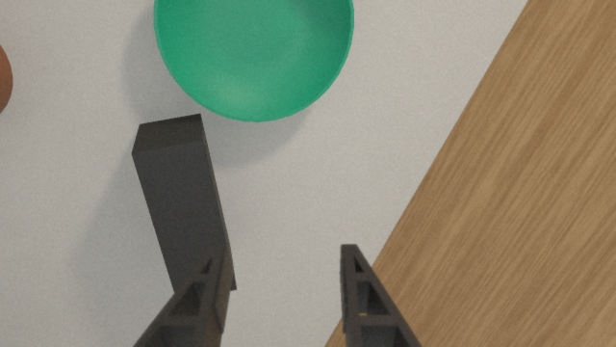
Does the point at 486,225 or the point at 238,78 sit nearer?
the point at 238,78

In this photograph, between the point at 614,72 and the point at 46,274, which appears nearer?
the point at 46,274

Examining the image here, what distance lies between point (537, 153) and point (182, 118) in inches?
22.32

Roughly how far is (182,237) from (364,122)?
0.210 metres

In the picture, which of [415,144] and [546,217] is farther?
[546,217]

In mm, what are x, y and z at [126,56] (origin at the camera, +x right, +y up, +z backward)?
(-154, 99, -394)

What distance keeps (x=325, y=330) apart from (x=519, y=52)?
605 millimetres

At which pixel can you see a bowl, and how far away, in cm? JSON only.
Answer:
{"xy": [254, 52], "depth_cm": 41.3}

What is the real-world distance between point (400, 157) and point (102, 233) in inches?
12.40

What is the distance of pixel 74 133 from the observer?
1.348 feet

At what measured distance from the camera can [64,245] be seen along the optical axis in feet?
1.485

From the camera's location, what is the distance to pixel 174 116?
425 millimetres

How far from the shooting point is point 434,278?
848 mm

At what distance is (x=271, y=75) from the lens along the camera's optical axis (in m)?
0.424

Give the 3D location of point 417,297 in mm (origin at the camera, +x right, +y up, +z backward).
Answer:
(206, -233, -874)

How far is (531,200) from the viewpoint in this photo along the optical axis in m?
0.712

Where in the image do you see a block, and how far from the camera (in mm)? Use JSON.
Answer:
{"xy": [180, 192], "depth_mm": 380}

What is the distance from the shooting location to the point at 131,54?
0.394 metres

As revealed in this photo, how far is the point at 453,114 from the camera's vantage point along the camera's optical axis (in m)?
0.492
